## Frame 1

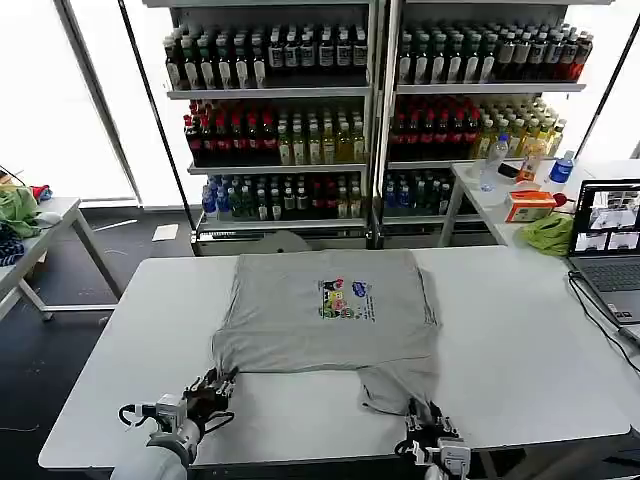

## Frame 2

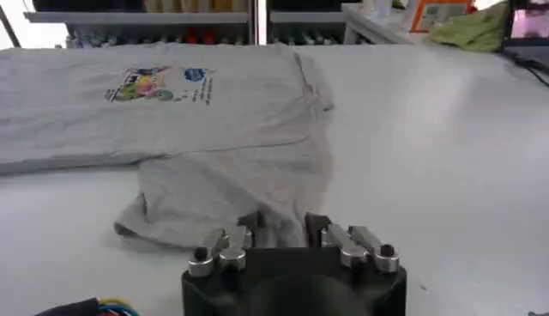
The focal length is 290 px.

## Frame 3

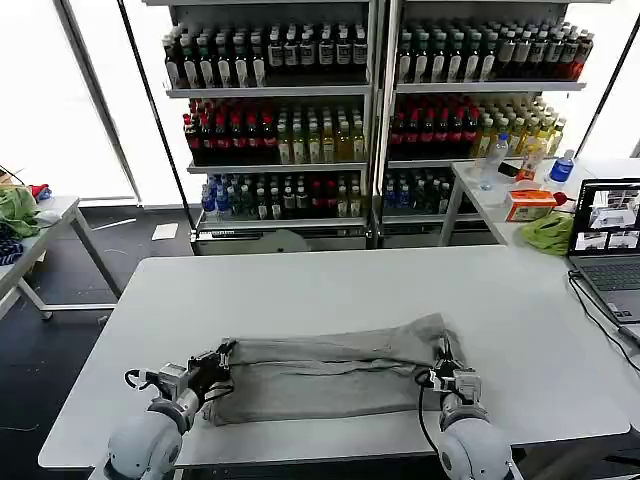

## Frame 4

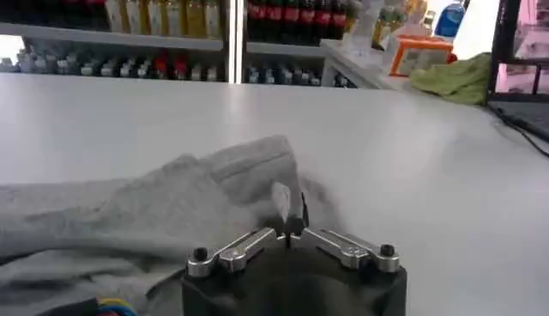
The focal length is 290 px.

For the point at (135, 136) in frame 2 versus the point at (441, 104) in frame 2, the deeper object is the point at (441, 104) in frame 2.
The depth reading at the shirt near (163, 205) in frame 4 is 22.6 centimeters.
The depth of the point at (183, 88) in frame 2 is 42.5 centimeters.
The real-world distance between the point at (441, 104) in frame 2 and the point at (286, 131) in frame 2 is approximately 25.3 centimeters.
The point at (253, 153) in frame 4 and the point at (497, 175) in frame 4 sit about 31.2 centimeters from each other.
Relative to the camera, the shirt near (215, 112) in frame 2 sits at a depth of 37.3 centimeters.
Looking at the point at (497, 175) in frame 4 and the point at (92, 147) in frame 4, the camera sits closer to the point at (92, 147) in frame 4.
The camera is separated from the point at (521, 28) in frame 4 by 56.0 centimeters.
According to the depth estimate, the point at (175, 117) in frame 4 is 39.1 centimeters from the camera.
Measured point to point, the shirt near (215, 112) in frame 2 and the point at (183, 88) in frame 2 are 9.2 centimeters apart.
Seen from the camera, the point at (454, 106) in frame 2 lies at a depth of 41.4 centimeters.
